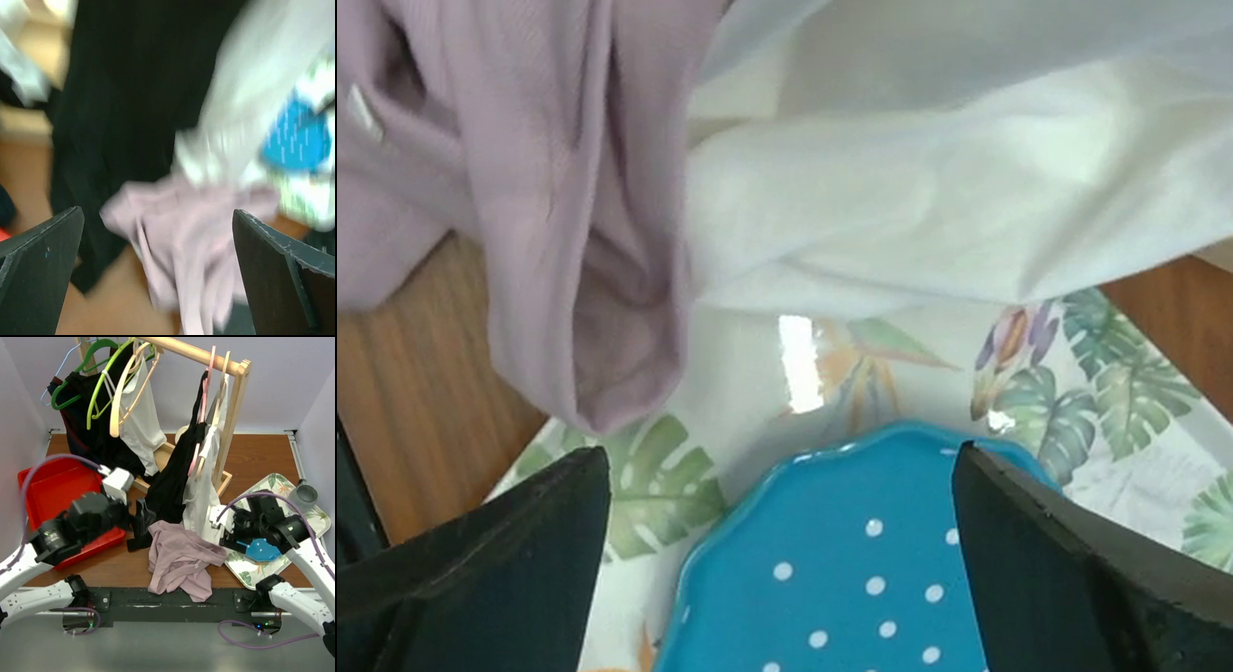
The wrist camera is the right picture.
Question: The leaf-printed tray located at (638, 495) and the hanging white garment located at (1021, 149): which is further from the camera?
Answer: the leaf-printed tray

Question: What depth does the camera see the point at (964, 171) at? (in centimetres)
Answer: 25.2 cm

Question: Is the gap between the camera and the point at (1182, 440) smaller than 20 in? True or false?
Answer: true

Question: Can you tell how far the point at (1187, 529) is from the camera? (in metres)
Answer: 0.362 m

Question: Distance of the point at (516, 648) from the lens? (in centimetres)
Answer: 9.7 cm

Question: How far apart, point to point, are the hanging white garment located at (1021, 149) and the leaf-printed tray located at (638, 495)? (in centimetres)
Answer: 18.9 cm

